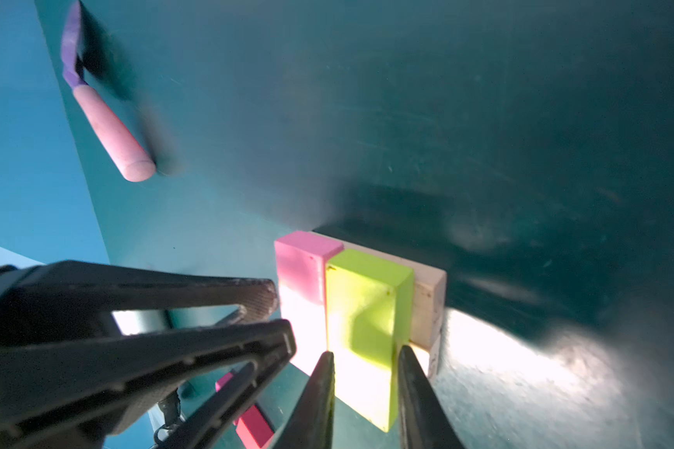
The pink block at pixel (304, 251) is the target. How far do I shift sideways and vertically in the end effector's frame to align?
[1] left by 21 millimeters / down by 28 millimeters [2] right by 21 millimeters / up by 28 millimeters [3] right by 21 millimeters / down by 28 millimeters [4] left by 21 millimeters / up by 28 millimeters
4

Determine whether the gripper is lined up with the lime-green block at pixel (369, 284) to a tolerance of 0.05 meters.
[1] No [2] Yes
2

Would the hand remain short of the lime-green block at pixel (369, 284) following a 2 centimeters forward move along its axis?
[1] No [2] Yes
1

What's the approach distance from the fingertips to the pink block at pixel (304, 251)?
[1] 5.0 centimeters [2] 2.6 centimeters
2

